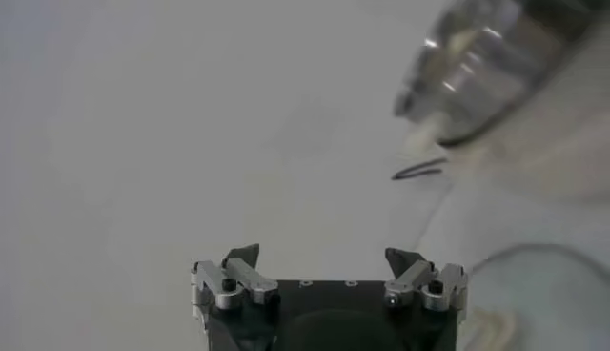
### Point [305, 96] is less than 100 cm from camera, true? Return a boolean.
true

